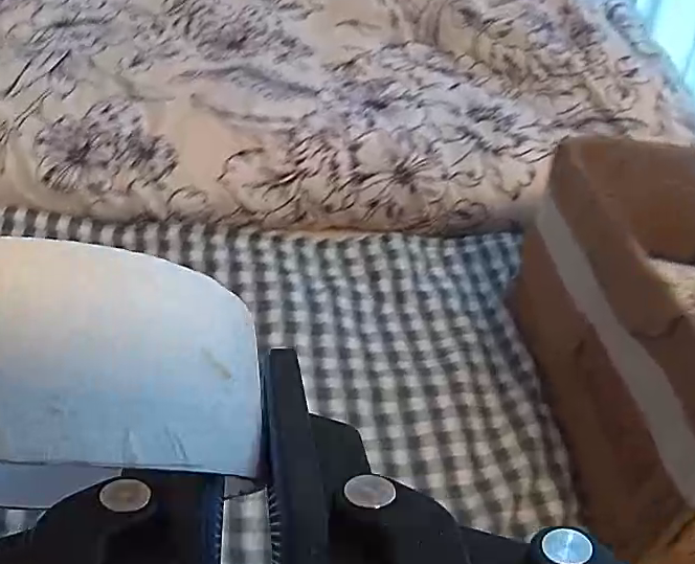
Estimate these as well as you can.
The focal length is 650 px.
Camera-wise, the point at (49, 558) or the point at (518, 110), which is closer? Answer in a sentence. Checking the point at (49, 558) against the point at (518, 110), the one with less depth is the point at (49, 558).
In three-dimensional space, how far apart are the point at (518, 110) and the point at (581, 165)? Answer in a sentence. The real-world distance between the point at (518, 110) and the point at (581, 165) is approximately 21.4 centimeters.
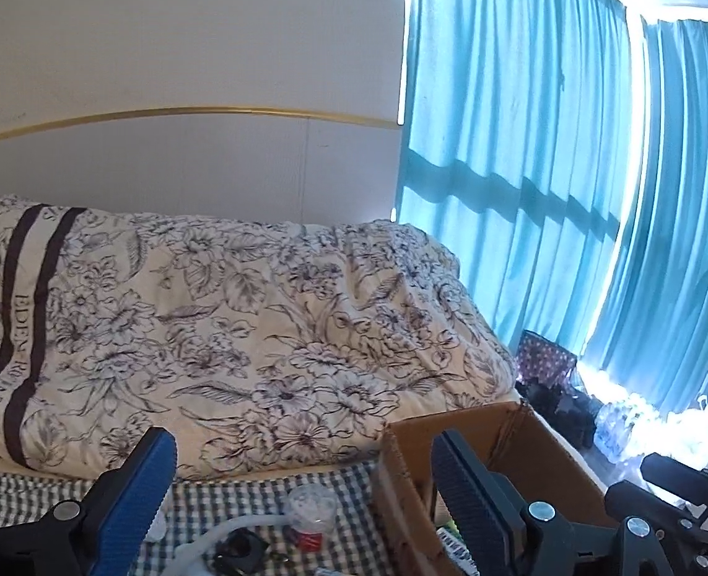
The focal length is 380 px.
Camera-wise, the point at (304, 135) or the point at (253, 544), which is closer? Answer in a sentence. Checking the point at (304, 135) against the point at (253, 544), the one with less depth is the point at (253, 544).
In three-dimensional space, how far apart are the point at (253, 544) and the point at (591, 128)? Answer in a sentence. The real-world distance between the point at (253, 544) and the point at (591, 128) is approximately 212.4 centimeters.
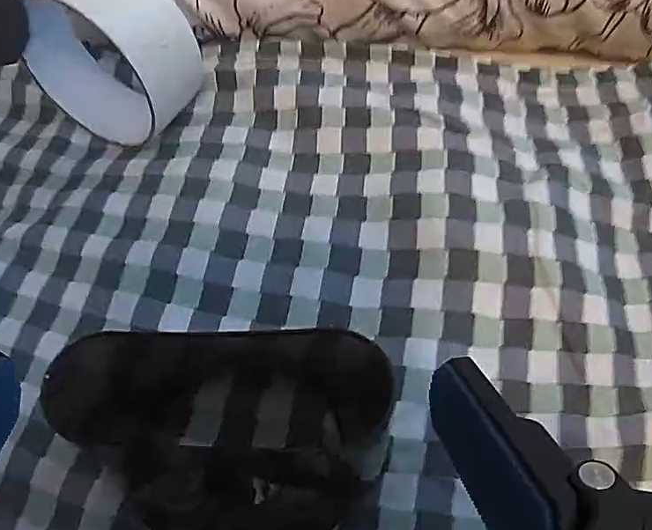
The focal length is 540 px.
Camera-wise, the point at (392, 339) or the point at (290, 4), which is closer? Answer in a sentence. Checking the point at (392, 339) against the point at (290, 4), the one with less depth is the point at (392, 339).
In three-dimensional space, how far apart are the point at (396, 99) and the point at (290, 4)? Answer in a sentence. The real-world distance between the point at (396, 99) and the point at (290, 4) is approximately 6.2 centimeters.
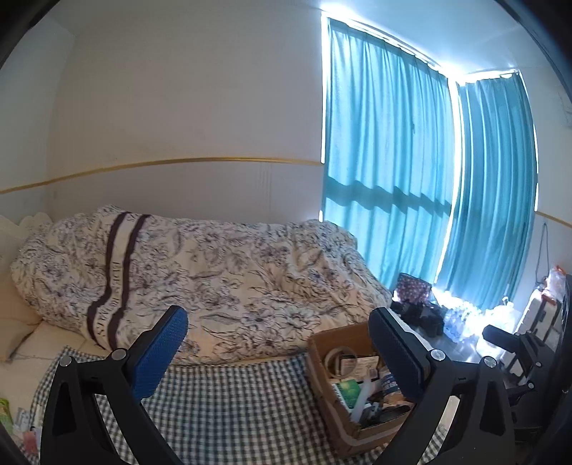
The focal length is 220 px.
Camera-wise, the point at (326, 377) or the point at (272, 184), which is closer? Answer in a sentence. Checking the point at (326, 377) against the point at (272, 184), the one with less depth is the point at (326, 377).
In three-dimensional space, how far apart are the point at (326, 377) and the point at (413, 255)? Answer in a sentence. The real-world distance between the point at (326, 377) and the point at (413, 255) is approximately 190.4 centimeters.
